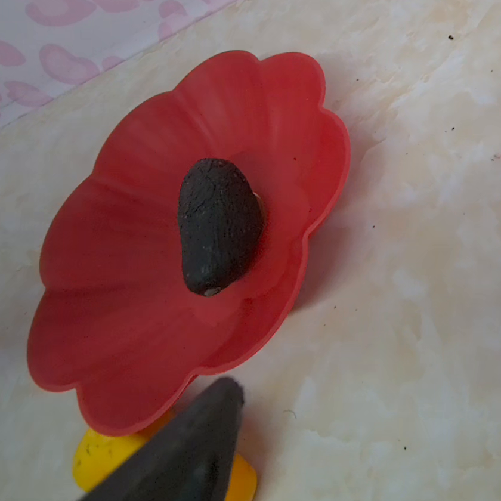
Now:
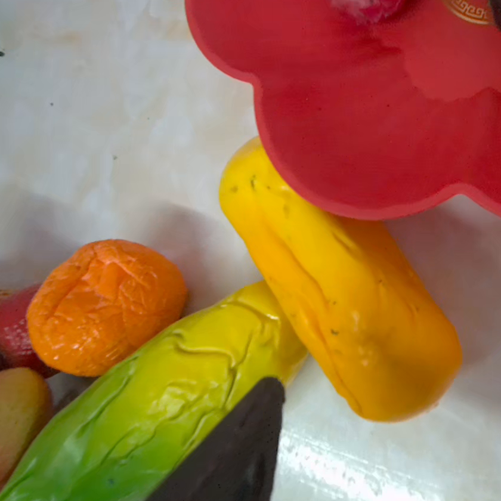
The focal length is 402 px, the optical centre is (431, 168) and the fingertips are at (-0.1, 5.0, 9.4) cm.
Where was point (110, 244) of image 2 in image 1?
out of view
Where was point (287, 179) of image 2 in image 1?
[104, 432]
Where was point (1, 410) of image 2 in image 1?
out of view
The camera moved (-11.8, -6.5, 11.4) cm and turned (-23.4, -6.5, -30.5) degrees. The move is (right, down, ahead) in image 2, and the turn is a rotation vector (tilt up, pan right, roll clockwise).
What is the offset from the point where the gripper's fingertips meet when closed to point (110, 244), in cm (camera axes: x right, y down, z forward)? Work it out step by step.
Match in image 1: out of view, so can't triangulate
Depth ≈ 16.8 cm
Right of the camera ≈ -13.4 cm
Down from the camera ≈ 3.0 cm
Offset = (right, down, depth) − fingertips = (-13.4, 3.0, 16.8) − (-0.1, 5.0, 9.4) = (-13.3, -2.0, 7.4) cm
Between the fingers? no
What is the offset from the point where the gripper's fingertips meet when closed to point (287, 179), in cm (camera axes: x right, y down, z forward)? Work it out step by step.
Match in image 1: (104, 432)
Lens distortion: small
Without the rotation = (104, 432) rotated by (23.4, 6.5, 30.5) degrees = (160, 82)
Parallax in x = 160 − 287 = -127 px
Pixels from centre = 160 − 431 = -271 px
Depth = (focal length × move right − pixels from centre × move ahead) ÷ parallax = (402 × (-11.8) − (-271) × 11.4) ÷ (-127) = (-4743.6 − (-3089.4)) ÷ (-127) = -1654.2 ÷ (-127) = 13.0 cm
Right of the camera = (x − centre x) × depth ÷ focal length = (287 − 431) × 13.0 ÷ 402 = -4.7 cm
Down from the camera = (y − centre y) × depth ÷ focal length = (179 − 168) × 13.0 ÷ 402 = 0.4 cm
Offset = (right, down, depth) − fingertips = (-4.7, 0.4, 13.0) − (-0.1, 5.0, 9.4) = (-4.6, -4.6, 3.6) cm
Between the fingers? no
